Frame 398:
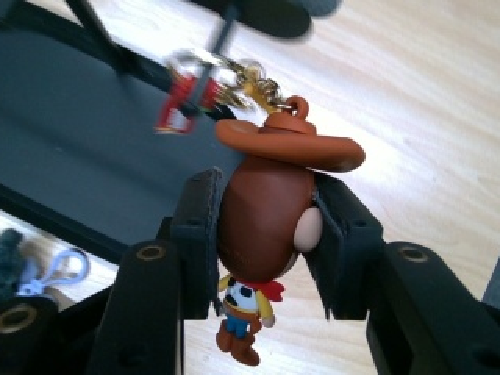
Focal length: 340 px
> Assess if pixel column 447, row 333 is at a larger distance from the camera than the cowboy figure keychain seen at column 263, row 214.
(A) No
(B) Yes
(A)
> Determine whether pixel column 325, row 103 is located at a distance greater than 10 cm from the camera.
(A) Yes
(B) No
(A)
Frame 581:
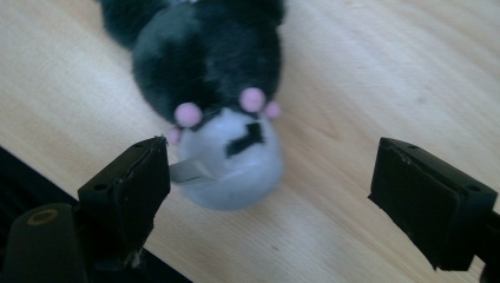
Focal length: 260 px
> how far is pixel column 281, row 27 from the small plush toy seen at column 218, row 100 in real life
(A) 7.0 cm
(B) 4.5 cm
(A)
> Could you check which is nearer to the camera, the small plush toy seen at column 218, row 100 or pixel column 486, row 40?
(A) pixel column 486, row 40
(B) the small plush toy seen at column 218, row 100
(B)
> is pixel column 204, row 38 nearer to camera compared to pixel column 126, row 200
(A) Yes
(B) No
(B)
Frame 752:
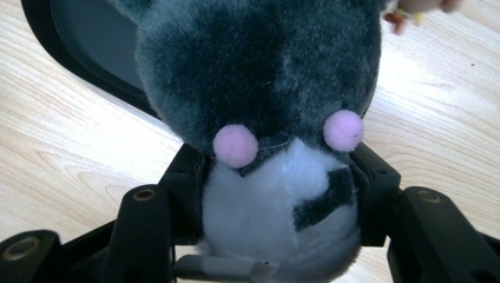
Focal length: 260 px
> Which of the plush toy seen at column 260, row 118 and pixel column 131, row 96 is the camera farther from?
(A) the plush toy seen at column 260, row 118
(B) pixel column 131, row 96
(B)
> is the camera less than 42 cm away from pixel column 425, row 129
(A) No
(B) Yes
(B)
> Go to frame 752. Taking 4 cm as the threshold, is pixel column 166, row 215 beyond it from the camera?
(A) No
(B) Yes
(B)
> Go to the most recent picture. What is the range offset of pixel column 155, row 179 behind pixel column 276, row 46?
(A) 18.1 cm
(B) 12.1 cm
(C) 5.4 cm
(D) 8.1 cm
(A)
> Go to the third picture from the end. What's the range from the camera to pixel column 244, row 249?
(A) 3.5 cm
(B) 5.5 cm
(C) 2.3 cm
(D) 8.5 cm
(D)
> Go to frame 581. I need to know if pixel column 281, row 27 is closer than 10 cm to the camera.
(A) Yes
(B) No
(B)
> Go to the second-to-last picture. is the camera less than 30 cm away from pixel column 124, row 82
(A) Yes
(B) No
(A)
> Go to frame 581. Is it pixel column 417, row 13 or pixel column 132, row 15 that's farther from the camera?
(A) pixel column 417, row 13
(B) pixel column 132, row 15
(A)
